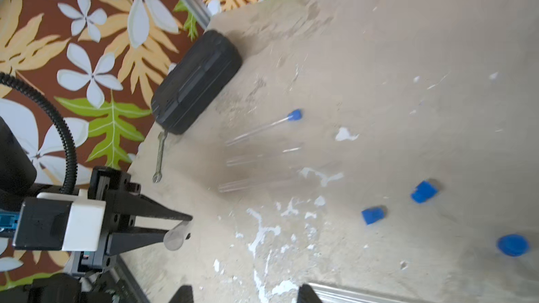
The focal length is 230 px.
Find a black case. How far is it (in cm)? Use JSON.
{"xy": [211, 62], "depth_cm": 50.7}
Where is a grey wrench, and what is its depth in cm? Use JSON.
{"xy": [156, 180], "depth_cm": 56.7}
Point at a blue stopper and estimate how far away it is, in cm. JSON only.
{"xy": [513, 245], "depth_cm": 19.3}
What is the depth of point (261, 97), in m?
0.465
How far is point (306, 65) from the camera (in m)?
0.430
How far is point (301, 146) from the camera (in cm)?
36.8
